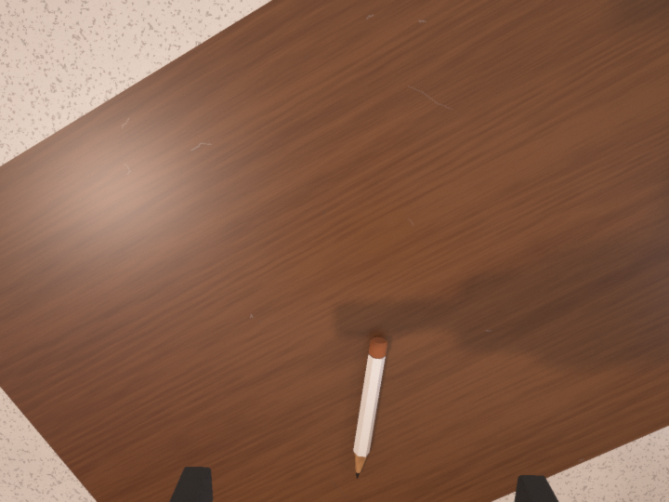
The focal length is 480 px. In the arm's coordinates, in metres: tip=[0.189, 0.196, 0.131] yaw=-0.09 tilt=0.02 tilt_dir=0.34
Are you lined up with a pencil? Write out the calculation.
Pencil: at (369, 401)
Where the gripper would land: (350, 342)
Gap right in the image ≈ 0.011 m
Gap up in the image ≈ -0.031 m
Image right, in the arm's axes = (cos(yaw), sin(yaw)) = (cos(-0.09), sin(-0.09)) = (0.996, -0.090)
Image up, in the arm's axes = (-sin(yaw), cos(yaw)) = (0.090, 0.996)
Move = gap right · image right + gap up · image up = 0.011 · (0.996, -0.090) + (-0.031) · (0.090, 0.996) = (0.008, -0.032) m
Goal = tip + move = (0.189, 0.196) + (0.008, -0.032) = (0.197, 0.164) m
Distance to move = √(0.008² + (-0.032)²) = 0.033 m
Lined up (within 0.02 m)? 0.033 ≥ 0.02, so no
